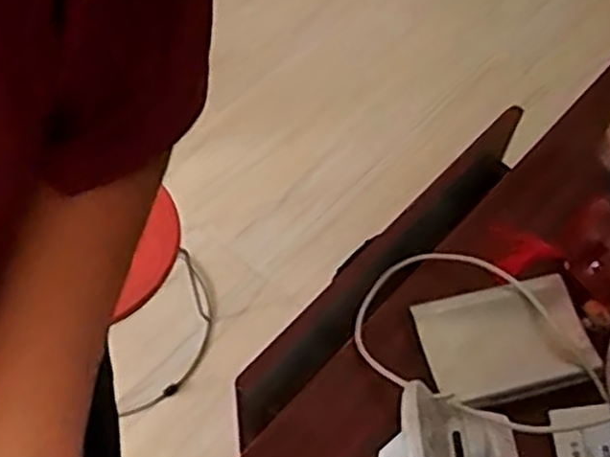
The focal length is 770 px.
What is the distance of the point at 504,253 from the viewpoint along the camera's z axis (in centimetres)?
65.8

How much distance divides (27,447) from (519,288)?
1.327 ft

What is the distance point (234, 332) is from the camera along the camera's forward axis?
1.404 m

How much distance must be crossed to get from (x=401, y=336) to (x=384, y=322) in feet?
0.061

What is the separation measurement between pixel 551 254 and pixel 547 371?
0.106 m

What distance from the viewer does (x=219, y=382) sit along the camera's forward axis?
139.5 centimetres

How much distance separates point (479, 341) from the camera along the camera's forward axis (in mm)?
574

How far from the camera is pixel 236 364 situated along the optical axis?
1391 millimetres

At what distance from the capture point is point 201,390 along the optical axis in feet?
4.591

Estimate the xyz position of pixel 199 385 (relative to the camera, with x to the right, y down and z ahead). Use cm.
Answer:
(-19.1, 28.7, 141.1)

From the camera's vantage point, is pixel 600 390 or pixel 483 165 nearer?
pixel 600 390

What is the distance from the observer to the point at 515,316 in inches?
22.84

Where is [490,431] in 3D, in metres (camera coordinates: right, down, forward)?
(0.121, 0.133, 0.503)

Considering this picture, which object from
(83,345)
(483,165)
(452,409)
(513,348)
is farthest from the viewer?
(483,165)

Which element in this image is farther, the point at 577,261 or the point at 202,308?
the point at 202,308

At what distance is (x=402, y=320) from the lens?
587 millimetres

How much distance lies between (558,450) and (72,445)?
0.377 metres

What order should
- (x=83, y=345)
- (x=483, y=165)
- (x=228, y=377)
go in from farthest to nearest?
(x=228, y=377), (x=483, y=165), (x=83, y=345)

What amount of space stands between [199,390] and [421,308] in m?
0.897

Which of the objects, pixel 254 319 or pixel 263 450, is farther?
pixel 254 319

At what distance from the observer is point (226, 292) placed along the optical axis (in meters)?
1.443

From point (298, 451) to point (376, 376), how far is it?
98 millimetres

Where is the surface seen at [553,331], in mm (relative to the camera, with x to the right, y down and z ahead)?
(186, 78, 573)
